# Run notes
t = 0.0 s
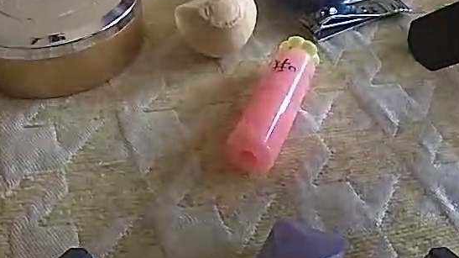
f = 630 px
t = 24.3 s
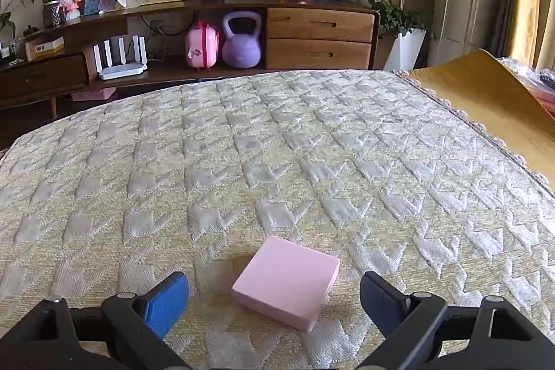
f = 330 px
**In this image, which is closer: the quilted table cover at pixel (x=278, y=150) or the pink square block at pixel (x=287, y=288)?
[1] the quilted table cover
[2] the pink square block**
2

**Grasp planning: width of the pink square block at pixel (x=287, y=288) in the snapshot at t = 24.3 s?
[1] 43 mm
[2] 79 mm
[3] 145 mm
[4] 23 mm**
1

